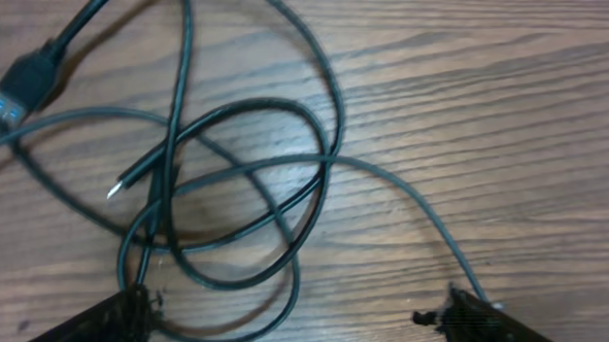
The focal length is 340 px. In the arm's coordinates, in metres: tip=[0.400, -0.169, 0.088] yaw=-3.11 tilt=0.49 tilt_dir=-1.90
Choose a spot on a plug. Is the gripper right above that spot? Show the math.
Plug: pixel (27, 86)
Going straight down, the gripper lands at: (268, 246)
Offset right in the picture ≈ -0.114 m
Offset up in the picture ≈ 0.080 m
Picture right, in the arm's axes = (cos(yaw), sin(yaw)) = (cos(-3.11), sin(-3.11)) = (-1.000, -0.032)
Picture up, in the arm's axes = (-sin(yaw), cos(yaw)) = (0.032, -1.000)
Move = offset right × picture right + offset up × picture up = -0.114 × (-1.000, -0.032) + 0.080 × (0.032, -1.000) = (0.117, -0.076) m
Goal = tip + move = (0.400, -0.169) + (0.117, -0.076) = (0.517, -0.245) m
Distance to move = √(0.117² + (-0.076)²) = 0.140 m
Lined up (within 0.02 m)? 0.140 ≥ 0.02, so no
